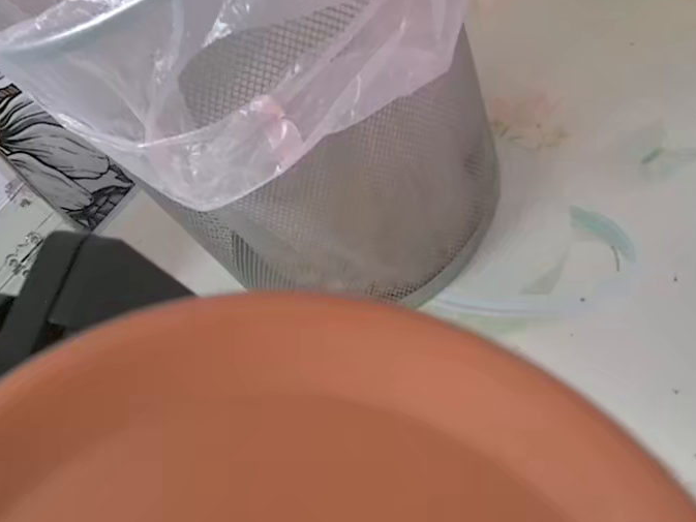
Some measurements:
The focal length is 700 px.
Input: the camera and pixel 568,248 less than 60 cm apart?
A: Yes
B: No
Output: A
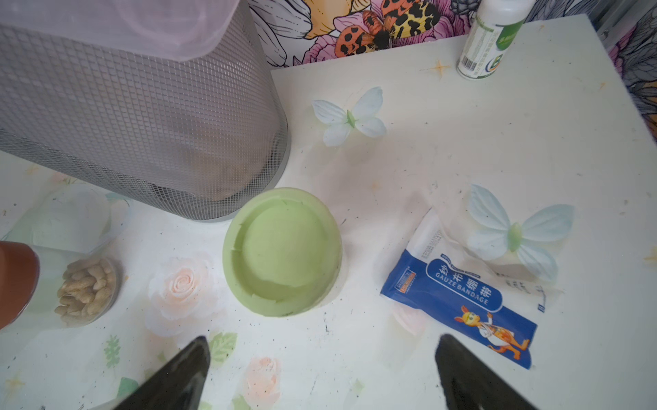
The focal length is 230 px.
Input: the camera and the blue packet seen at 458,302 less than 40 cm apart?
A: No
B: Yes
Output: B
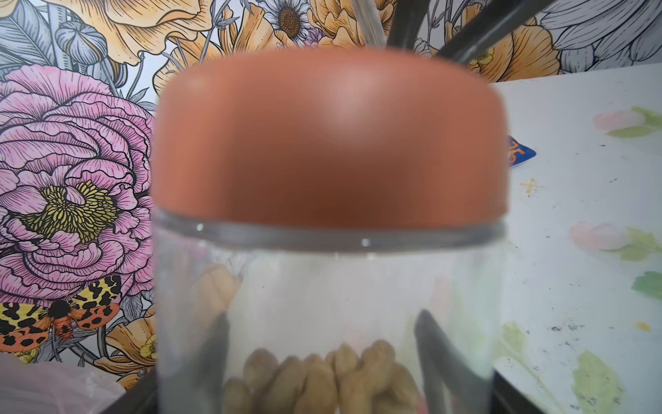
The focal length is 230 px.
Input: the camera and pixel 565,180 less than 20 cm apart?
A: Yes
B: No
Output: B
